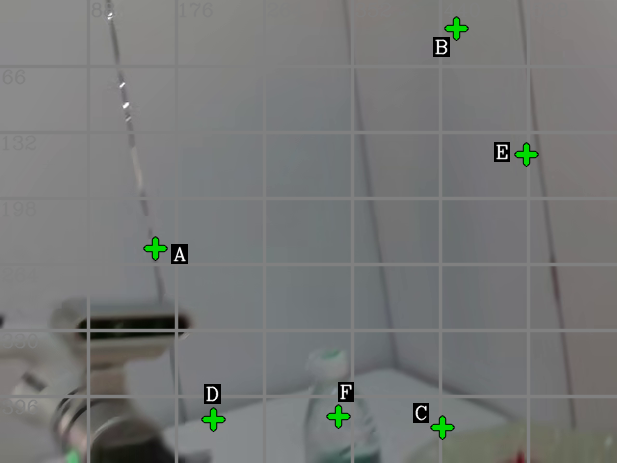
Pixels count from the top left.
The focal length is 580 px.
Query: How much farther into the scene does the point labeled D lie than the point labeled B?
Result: About 15.5 centimetres.
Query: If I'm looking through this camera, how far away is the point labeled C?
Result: About 72.3 centimetres.
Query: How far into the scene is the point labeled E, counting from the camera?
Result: About 62.3 centimetres.
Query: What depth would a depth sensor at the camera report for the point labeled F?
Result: About 45.6 centimetres.
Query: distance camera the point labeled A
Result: About 85.7 centimetres.
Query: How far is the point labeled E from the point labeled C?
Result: About 34.4 centimetres.
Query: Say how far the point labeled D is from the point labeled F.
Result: About 45.1 centimetres.
